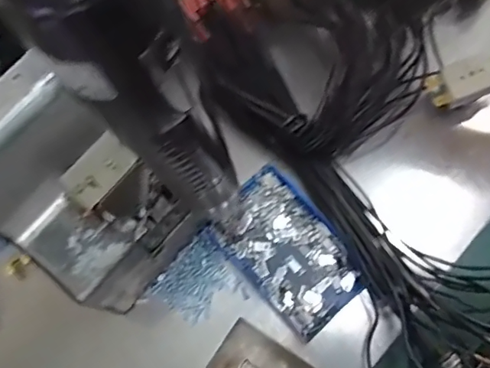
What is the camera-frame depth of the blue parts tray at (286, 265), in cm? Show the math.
Edge pixels: (242, 184), (348, 303)
Physical size across the view ≈ 11.4 cm
Size in the image = √((348 - 242)² + (303 - 184)²) = 159 px
Focal length ≈ 490 px
Depth = focal length · physical size / size in the image = 490 · 11.4 / 159 = 35.1 cm
